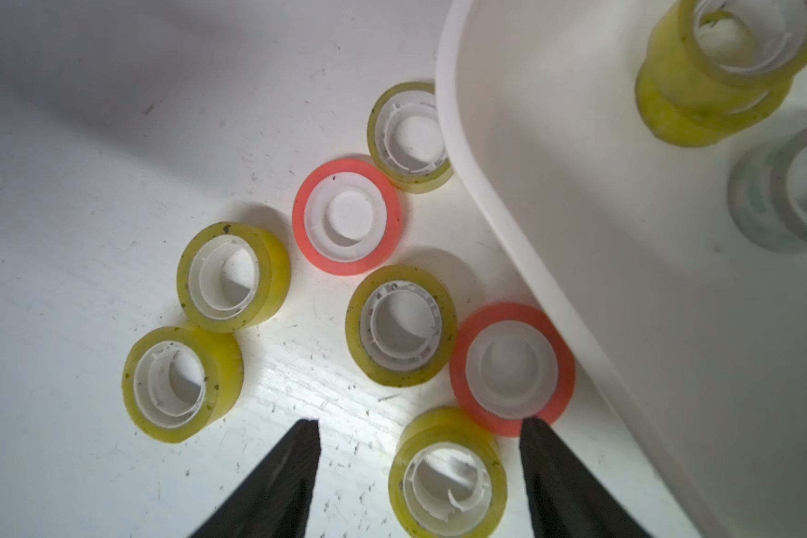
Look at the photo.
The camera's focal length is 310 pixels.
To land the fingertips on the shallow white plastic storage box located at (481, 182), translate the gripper 1.6 cm right, 6.7 cm up and 2.0 cm forward.
